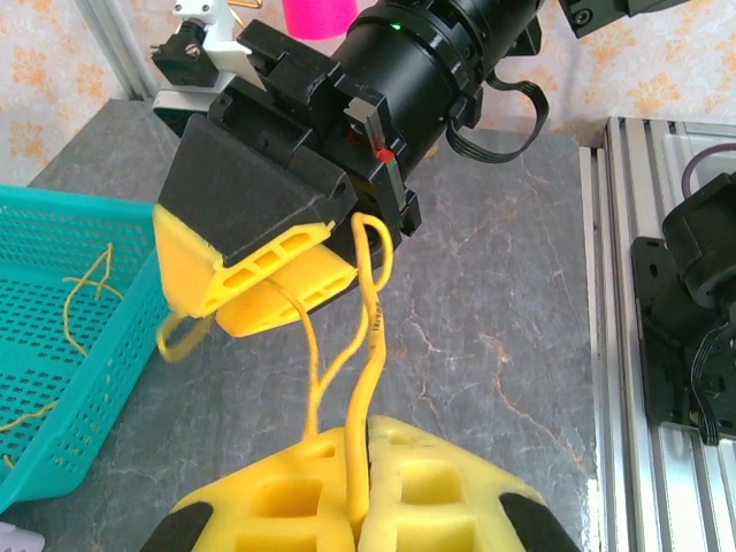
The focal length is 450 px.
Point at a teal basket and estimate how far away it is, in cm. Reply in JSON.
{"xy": [54, 232], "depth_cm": 44.4}
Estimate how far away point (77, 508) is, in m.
0.354
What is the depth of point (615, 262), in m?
0.463
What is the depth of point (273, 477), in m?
0.071
